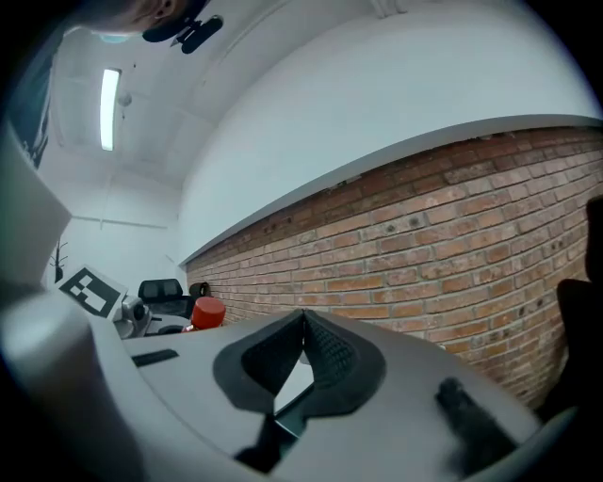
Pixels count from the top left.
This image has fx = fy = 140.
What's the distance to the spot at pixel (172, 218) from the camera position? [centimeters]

The depth is 227.3 cm.

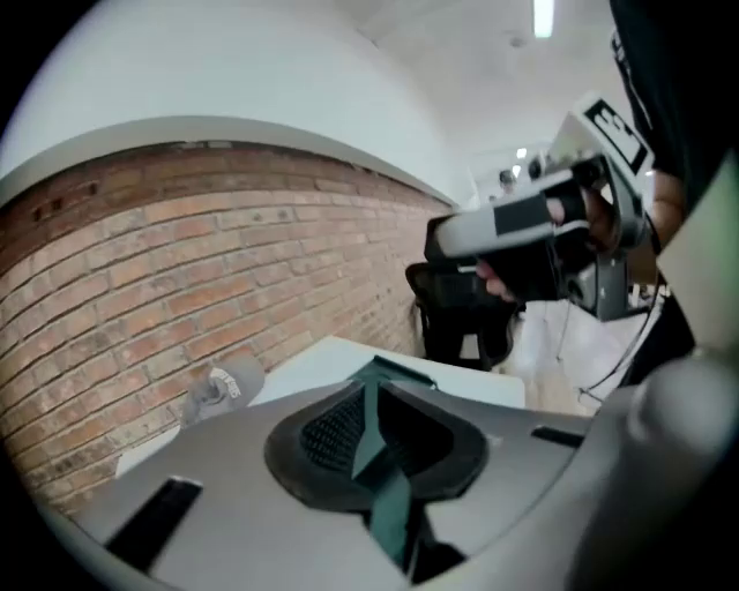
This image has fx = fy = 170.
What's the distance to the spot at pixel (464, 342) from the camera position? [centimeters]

The depth is 84.3 cm.

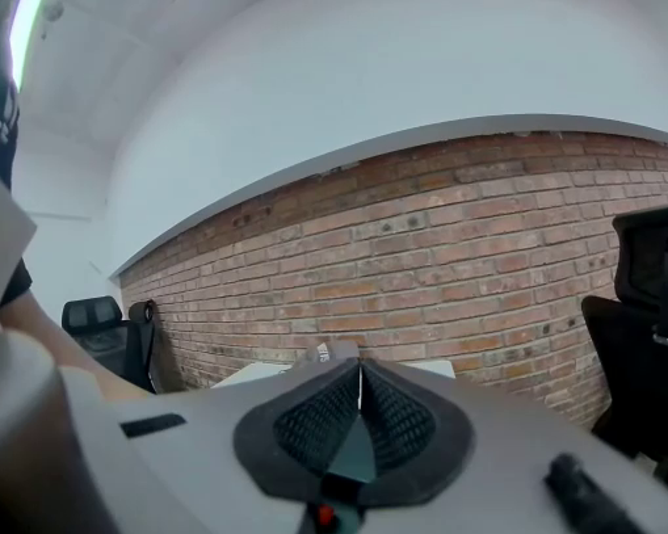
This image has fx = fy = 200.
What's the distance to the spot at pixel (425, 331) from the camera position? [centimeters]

The depth is 56.8 cm.

